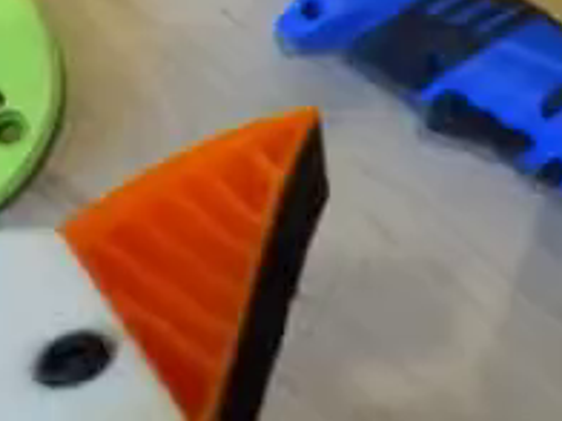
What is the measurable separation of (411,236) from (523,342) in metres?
0.05

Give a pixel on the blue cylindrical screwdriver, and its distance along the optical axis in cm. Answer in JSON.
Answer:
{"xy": [551, 101], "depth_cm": 32.1}

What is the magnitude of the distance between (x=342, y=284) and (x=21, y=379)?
19.6 cm

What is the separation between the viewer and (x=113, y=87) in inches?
13.04

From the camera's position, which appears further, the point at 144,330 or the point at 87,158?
the point at 87,158

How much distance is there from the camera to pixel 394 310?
13.70 inches

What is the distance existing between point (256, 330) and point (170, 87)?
17.0 cm

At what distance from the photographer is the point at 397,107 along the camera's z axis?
35.1cm

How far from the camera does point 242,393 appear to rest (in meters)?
0.17

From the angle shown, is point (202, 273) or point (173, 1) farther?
point (173, 1)

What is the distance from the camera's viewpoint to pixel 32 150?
30.7 centimetres

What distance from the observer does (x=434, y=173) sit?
35.3cm

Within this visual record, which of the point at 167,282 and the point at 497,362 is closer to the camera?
the point at 167,282

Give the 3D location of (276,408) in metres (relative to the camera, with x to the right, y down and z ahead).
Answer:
(0.000, 0.060, 0.339)

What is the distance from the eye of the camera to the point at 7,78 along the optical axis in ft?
1.00

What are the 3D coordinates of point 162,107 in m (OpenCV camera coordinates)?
(-0.035, -0.032, 0.334)

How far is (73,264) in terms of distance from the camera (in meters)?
0.18

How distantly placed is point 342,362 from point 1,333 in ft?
0.62
